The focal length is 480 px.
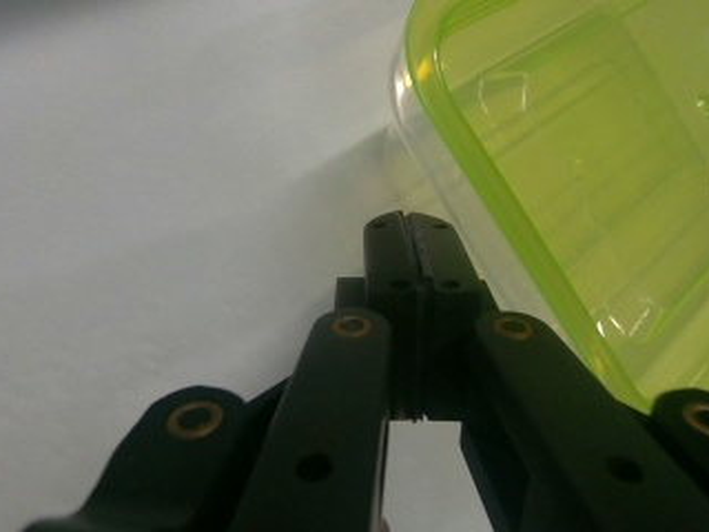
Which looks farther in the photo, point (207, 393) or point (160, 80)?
point (160, 80)

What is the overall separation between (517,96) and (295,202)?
80 millimetres

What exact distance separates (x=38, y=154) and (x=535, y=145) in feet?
0.44

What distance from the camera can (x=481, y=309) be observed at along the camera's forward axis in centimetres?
8.1

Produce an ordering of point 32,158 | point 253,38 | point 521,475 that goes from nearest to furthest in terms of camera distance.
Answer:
1. point 521,475
2. point 32,158
3. point 253,38

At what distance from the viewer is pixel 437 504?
0.12 m

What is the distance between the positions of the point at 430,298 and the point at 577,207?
0.305 feet

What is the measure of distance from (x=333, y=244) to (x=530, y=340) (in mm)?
66

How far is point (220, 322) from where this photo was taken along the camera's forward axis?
114mm

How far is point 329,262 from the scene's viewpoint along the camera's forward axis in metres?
0.13

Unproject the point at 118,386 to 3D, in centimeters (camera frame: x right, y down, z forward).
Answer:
(-5.1, 2.6, 10.5)

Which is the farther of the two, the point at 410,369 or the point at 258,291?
the point at 258,291

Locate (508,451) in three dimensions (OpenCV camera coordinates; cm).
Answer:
(2.0, 2.5, 6.3)

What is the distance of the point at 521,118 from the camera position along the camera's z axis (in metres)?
0.15

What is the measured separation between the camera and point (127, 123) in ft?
0.38

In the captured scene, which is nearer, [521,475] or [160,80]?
[521,475]

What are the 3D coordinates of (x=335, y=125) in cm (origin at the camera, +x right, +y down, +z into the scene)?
(-0.5, -3.9, 13.3)

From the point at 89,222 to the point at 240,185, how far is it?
35 millimetres

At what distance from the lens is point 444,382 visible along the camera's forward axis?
0.08 meters

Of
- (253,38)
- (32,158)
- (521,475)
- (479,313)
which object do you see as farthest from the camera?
(253,38)

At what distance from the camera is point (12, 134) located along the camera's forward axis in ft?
0.35

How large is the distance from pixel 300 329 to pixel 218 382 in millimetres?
23

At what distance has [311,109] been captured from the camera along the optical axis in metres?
0.13
